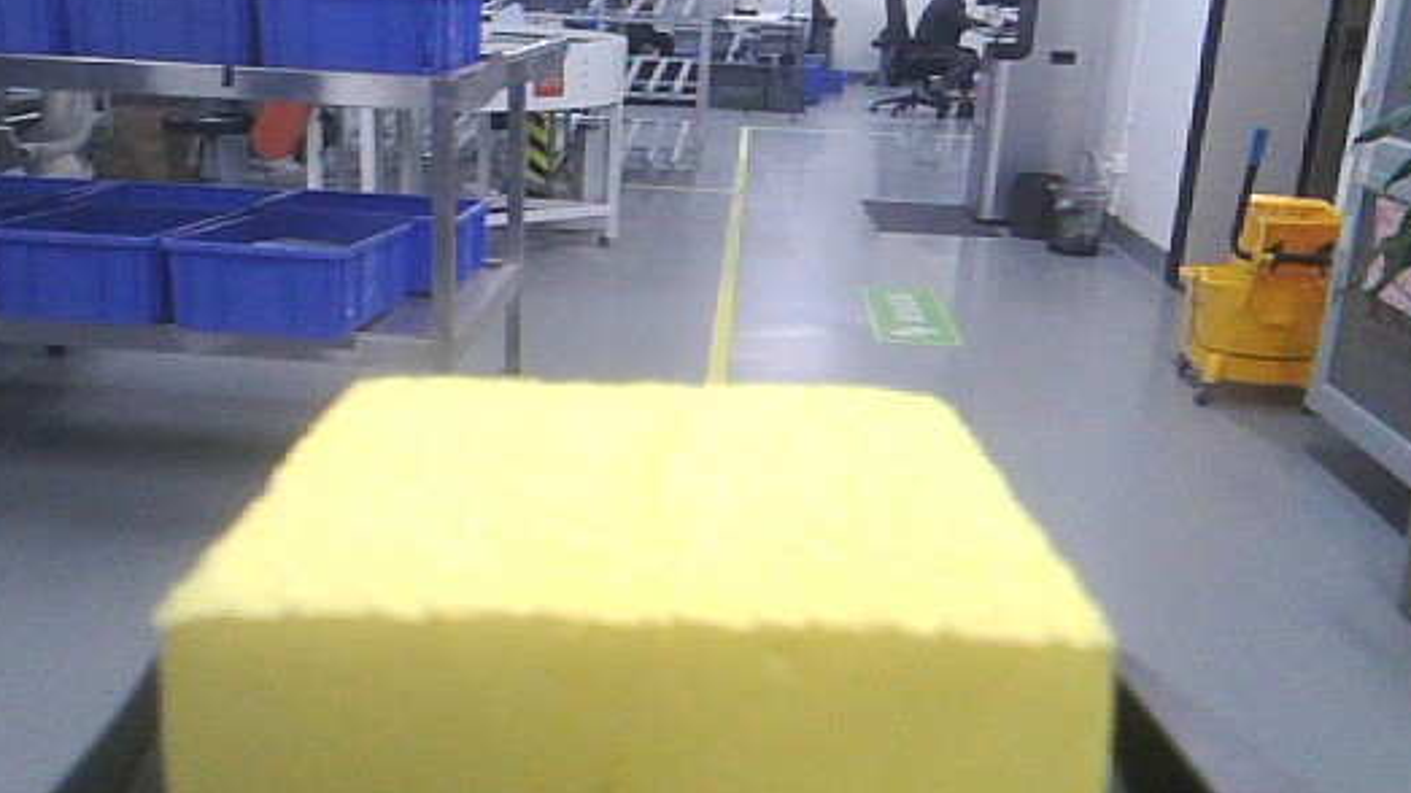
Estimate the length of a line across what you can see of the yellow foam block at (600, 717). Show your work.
Actual size ~ 4.9 cm
Edges: (160, 717), (1112, 717)
Apparent size = 1112 - 160 = 952 px
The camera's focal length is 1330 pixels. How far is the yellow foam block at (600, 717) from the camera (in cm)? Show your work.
Distance = focal length * actual size / apparent size = 1330 * 4.9 / 952 = 6.8 cm
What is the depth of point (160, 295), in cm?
248.0
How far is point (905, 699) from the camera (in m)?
0.068
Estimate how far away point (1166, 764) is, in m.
0.089
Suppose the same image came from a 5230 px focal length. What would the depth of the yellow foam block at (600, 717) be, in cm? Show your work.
Distance = focal length * actual size / apparent size = 5230 * 4.9 / 952 = 26.9 cm
